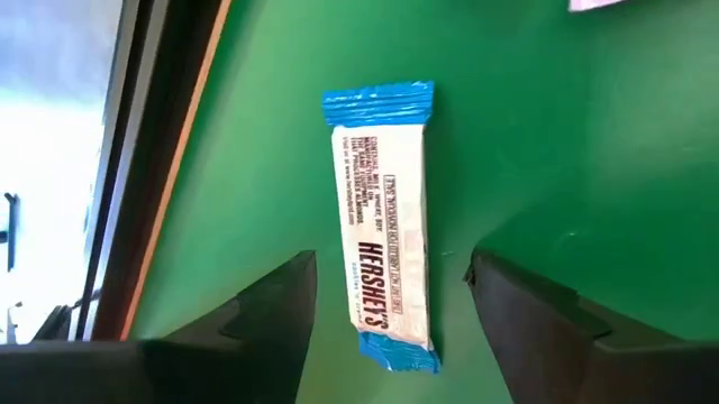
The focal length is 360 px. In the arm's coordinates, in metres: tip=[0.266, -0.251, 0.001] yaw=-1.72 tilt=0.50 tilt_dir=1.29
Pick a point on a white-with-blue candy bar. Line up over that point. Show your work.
White-with-blue candy bar: pixel (382, 220)
Going straight down, the gripper lands at: (401, 263)
Gap right in the picture ≈ -0.005 m
Gap up in the picture ≈ 0.013 m
Picture right, in the arm's axes = (cos(yaw), sin(yaw)) = (cos(-1.72), sin(-1.72)) = (-0.149, -0.989)
Picture up, in the arm's axes = (-sin(yaw), cos(yaw)) = (0.989, -0.149)
Move = gap right × picture right + gap up × picture up = -0.005 × (-0.149, -0.989) + 0.013 × (0.989, -0.149) = (0.014, 0.003) m
Target = tip + move = (0.266, -0.251) + (0.014, 0.003) = (0.280, -0.248) m
Distance to move = √(0.014² + 0.003²) = 0.014 m
Lined up already (within 0.02 m)? 0.014 < 0.02, so yes
